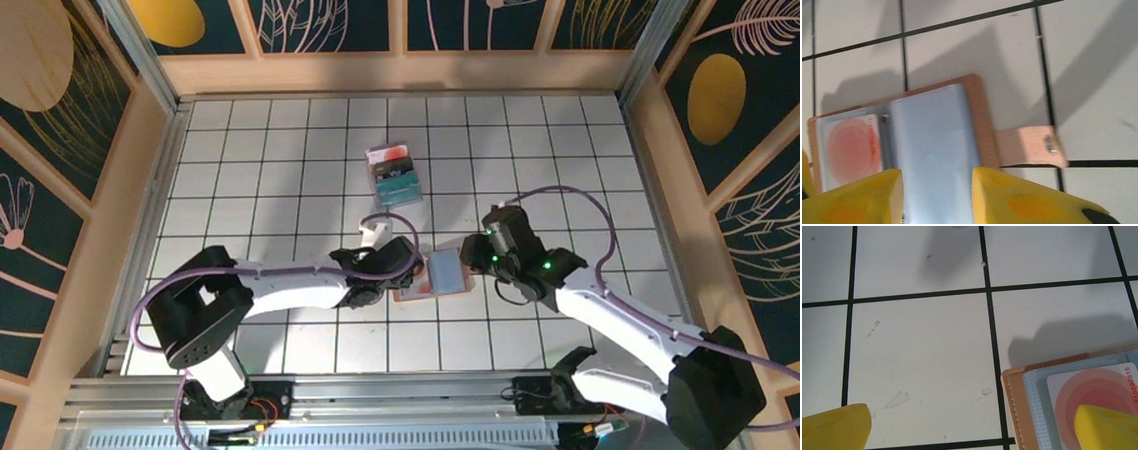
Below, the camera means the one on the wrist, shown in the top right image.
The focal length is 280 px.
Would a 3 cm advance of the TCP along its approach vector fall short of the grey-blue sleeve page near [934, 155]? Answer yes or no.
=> yes
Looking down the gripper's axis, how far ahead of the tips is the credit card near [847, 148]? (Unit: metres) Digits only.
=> 0.102
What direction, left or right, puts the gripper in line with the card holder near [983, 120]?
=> right
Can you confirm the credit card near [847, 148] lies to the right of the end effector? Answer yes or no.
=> no
